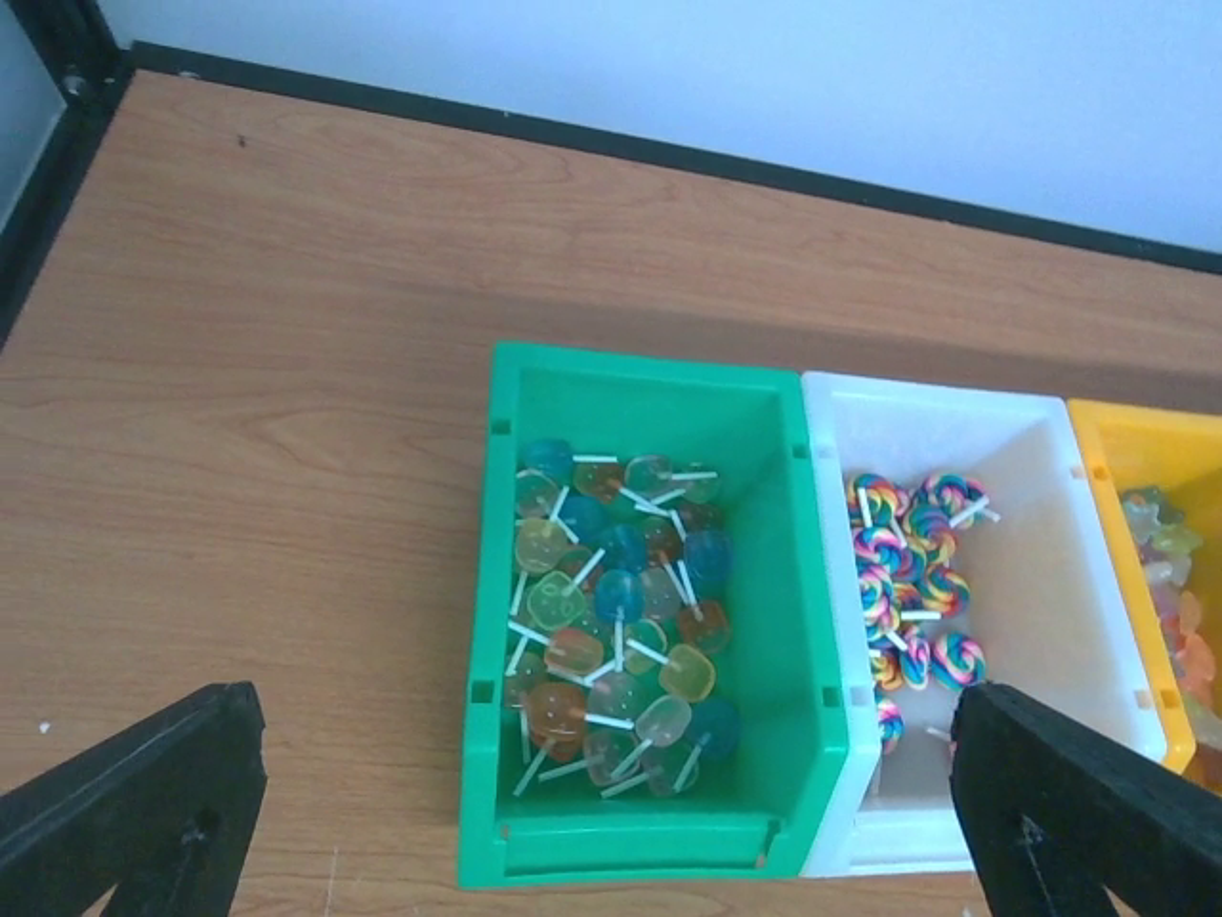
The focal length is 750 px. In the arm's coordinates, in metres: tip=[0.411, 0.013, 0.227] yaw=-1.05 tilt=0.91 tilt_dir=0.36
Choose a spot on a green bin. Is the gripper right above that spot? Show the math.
Green bin: pixel (749, 820)
Spot straight below the gripper: (503, 795)
Gap right in the picture ≈ 0.081 m
Gap up in the picture ≈ -0.009 m
Picture right, in the arm's axes = (cos(yaw), sin(yaw)) = (cos(-1.05), sin(-1.05)) = (0.498, -0.867)
Picture up, in the arm's axes = (-sin(yaw), cos(yaw)) = (0.867, 0.498)
Move = gap right × picture right + gap up × picture up = 0.081 × (0.498, -0.867) + (-0.009) × (0.867, 0.498) = (0.033, -0.075) m
Goal = tip + move = (0.411, 0.013) + (0.033, -0.075) = (0.444, -0.062) m
Distance to move = √(0.033² + (-0.075)²) = 0.082 m
Lined up (within 0.02 m)? 0.082 ≥ 0.02, so no
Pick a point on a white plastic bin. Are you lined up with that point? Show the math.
White plastic bin: pixel (1051, 619)
Spot straight below the gripper: (503, 795)
Gap right in the picture ≈ 0.216 m
Gap up in the picture ≈ 0.065 m
Picture right, in the arm's axes = (cos(yaw), sin(yaw)) = (cos(-1.05), sin(-1.05)) = (0.498, -0.867)
Picture up, in the arm's axes = (-sin(yaw), cos(yaw)) = (0.867, 0.498)
Move = gap right × picture right + gap up × picture up = 0.216 × (0.498, -0.867) + 0.065 × (0.867, 0.498) = (0.164, -0.155) m
Goal = tip + move = (0.411, 0.013) + (0.164, -0.155) = (0.575, -0.142) m
Distance to move = √(0.164² + (-0.155)²) = 0.226 m
Lined up (within 0.02 m)? 0.226 ≥ 0.02, so no
